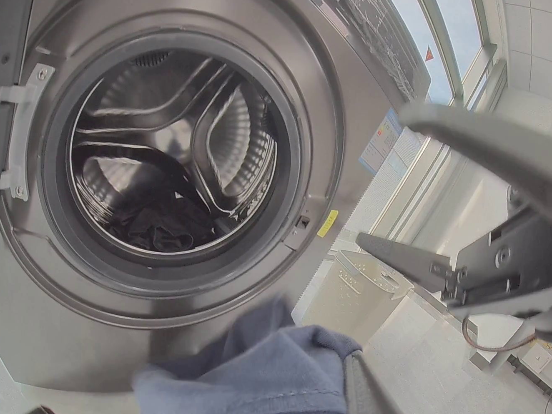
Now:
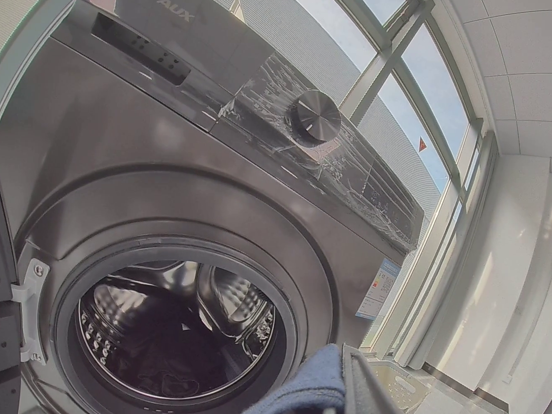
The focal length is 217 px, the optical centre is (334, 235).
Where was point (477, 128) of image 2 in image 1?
[490, 54]
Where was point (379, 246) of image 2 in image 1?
[387, 91]
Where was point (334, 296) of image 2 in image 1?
[340, 129]
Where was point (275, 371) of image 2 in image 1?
[274, 209]
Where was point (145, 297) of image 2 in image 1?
[138, 170]
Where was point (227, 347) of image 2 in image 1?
[221, 219]
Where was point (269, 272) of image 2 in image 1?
[281, 80]
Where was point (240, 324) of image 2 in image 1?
[235, 198]
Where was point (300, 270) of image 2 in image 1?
[311, 89]
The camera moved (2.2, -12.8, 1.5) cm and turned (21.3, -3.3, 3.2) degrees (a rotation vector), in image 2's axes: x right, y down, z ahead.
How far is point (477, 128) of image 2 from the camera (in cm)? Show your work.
In image 1: (490, 54)
Lens distortion: too large to triangulate
Depth by eye ≈ 204.9 cm
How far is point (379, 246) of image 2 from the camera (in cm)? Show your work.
In image 1: (387, 91)
Lens distortion: too large to triangulate
Depth by eye ≈ 34.4 cm
